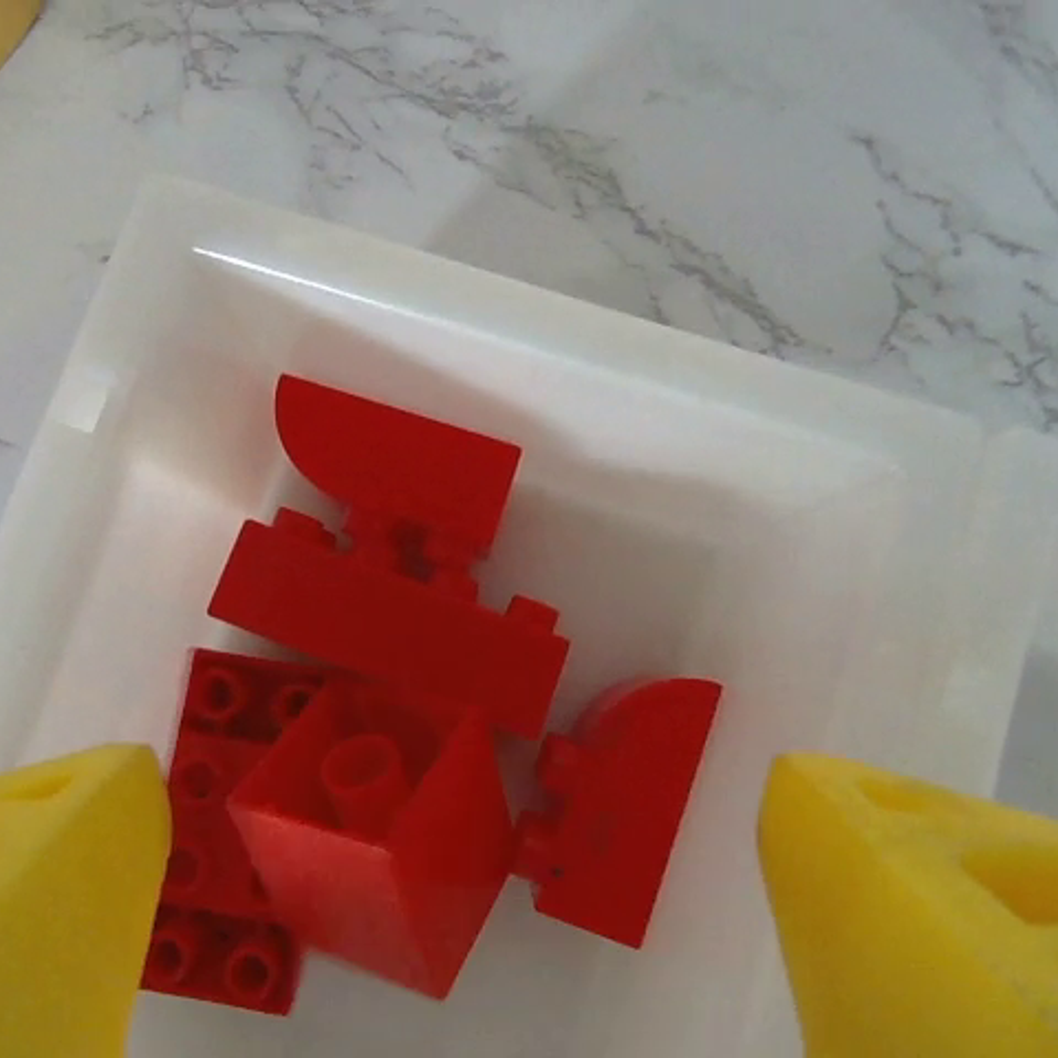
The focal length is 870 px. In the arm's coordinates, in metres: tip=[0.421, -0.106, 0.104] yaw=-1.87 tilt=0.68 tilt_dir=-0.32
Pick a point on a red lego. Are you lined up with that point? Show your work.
Red lego: at (594, 858)
Spot straight below the gripper: (460, 756)
Offset right in the image ≈ 0.023 m
Offset up in the image ≈ -0.018 m
Image right, in the arm's axes = (cos(yaw), sin(yaw)) = (cos(-1.87), sin(-1.87)) = (-0.295, -0.956)
Image up, in the arm's axes = (-sin(yaw), cos(yaw)) = (0.956, -0.295)
Move = offset right · image right + offset up · image up = 0.023 · (-0.295, -0.956) + (-0.018) · (0.956, -0.295) = (-0.024, -0.017) m
Target = tip + move = (0.421, -0.106) + (-0.024, -0.017) = (0.397, -0.123) m
Distance to move = √((-0.024)² + (-0.017)²) = 0.029 m
Lined up (within 0.02 m)? 0.029 ≥ 0.02, so no
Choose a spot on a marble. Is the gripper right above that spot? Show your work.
Marble: at (902, 197)
Spot straight below the gripper: (460, 756)
Offset right in the image ≈ 0.103 m
Offset up in the image ≈ 0.124 m
Image right, in the arm's axes = (cos(yaw), sin(yaw)) = (cos(-1.87), sin(-1.87)) = (-0.295, -0.956)
Image up, in the arm's axes = (-sin(yaw), cos(yaw)) = (0.956, -0.295)
Move = offset right · image right + offset up · image up = 0.103 · (-0.295, -0.956) + 0.124 · (0.956, -0.295) = (0.088, -0.135) m
Target = tip + move = (0.421, -0.106) + (0.088, -0.135) = (0.509, -0.241) m
Distance to move = √(0.088² + (-0.135)²) = 0.161 m
Lined up (within 0.02 m)? 0.161 ≥ 0.02, so no
